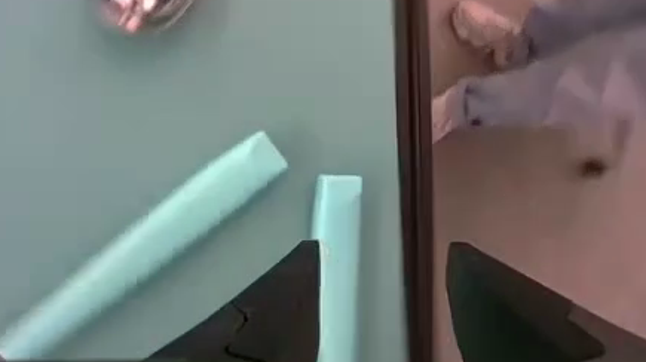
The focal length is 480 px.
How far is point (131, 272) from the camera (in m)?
0.17
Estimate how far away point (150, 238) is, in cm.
17.4
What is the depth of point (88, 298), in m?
0.17
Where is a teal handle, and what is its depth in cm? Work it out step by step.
Position in the image: (222, 187)
Edge pixels: (123, 232), (154, 272)
Size in pixels = √((154 − 123)² + (272 − 232)²) = 51 px
Physical size ≈ 1.8 cm
Distance from the camera = focal length × physical size / size in pixels = 480 × 1.8 / 51 = 16.9 cm
